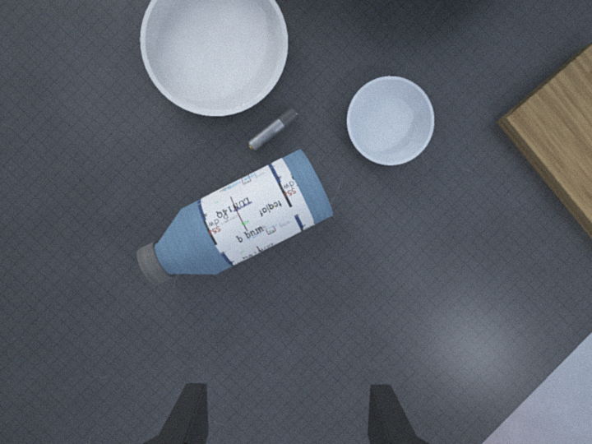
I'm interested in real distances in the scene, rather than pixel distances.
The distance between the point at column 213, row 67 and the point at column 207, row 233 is 5.4 inches.
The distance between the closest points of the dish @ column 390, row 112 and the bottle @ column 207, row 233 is 1.6 inches.
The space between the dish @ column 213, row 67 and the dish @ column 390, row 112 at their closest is 2.2 inches.
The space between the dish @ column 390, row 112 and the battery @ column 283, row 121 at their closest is 1.5 inches.
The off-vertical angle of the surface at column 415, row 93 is 27 degrees.
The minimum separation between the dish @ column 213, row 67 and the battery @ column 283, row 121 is 0.7 inches.
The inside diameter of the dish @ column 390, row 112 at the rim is 2.5 inches.
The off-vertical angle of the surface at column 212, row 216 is 67 degrees.
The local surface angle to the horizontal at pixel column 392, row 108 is 0 degrees.
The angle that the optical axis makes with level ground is 87 degrees.
